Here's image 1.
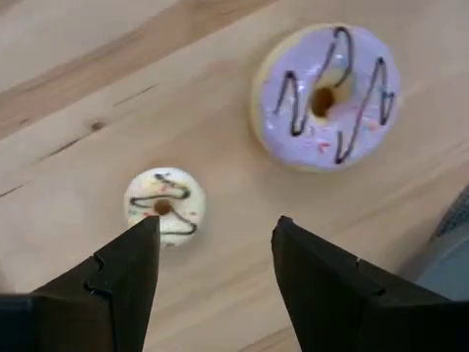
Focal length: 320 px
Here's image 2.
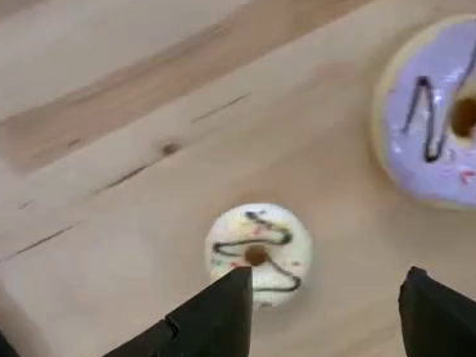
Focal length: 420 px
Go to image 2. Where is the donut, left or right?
right
